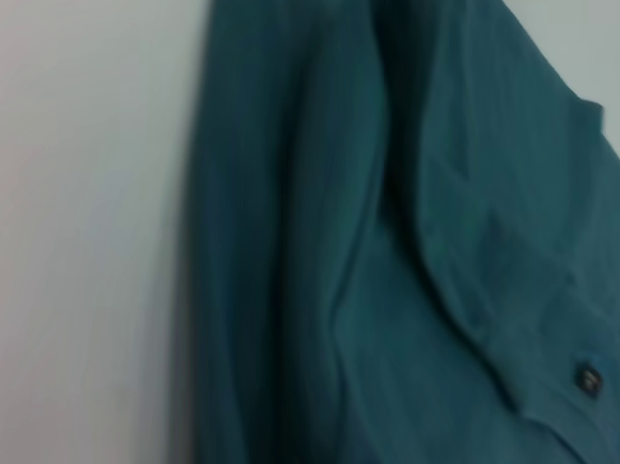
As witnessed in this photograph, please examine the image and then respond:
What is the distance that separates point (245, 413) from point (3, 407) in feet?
0.21

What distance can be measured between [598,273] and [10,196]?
39.7cm

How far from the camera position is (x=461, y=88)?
0.38m

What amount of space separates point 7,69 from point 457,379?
190 millimetres

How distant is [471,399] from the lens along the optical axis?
0.961 ft

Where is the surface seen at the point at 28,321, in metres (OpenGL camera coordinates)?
(-0.059, -0.019, -0.164)

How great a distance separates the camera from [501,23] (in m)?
0.47

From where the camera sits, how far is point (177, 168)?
21.4 cm

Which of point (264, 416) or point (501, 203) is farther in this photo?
point (501, 203)

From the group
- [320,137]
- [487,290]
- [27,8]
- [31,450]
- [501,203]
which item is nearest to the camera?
[31,450]

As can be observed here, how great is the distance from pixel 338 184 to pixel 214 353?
2.91 inches

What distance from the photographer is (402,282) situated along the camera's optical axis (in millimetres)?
283

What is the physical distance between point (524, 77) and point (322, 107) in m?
0.26

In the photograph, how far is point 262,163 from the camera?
9.36 inches

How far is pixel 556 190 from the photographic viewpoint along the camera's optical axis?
460 mm

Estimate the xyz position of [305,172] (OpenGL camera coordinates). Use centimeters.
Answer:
(-0.1, 1.9, -24.2)

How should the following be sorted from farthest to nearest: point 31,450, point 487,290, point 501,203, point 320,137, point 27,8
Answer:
point 501,203 → point 487,290 → point 320,137 → point 27,8 → point 31,450

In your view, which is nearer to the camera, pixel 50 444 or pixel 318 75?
pixel 50 444

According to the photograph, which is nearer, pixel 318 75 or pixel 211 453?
pixel 211 453

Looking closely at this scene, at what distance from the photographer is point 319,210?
238 mm

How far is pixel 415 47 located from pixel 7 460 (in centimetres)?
19.6

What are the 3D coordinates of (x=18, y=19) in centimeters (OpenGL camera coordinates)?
(-7.0, 5.1, -18.5)

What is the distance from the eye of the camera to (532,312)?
34.2cm
